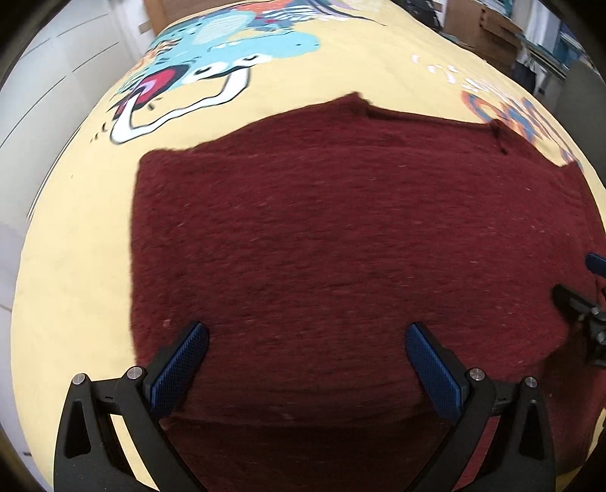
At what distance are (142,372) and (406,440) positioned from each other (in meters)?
0.12

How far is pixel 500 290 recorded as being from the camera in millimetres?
101

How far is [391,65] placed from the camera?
0.789ft

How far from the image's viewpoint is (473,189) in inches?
4.97

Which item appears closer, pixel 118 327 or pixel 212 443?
pixel 212 443

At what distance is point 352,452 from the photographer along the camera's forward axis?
80 millimetres

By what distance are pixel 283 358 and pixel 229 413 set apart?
4.1 centimetres

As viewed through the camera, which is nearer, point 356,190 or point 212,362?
point 212,362

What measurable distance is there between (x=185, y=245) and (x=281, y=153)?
0.08m

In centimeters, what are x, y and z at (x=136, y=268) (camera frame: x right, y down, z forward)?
(-10.7, 0.8, 11.9)

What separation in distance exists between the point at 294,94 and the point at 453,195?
0.19 metres

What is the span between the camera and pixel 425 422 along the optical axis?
8.2cm

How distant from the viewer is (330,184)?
12.7 cm

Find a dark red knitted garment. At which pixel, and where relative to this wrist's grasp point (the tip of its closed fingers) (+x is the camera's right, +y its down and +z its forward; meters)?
(341, 235), offset (0.018, -0.045, -0.014)

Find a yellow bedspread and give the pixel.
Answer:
[76, 265]

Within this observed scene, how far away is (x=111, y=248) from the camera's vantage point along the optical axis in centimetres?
14.8

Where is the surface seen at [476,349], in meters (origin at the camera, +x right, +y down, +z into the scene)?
(0.092, 0.050, 0.093)

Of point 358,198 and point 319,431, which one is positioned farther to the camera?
point 358,198

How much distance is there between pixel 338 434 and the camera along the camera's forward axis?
85mm
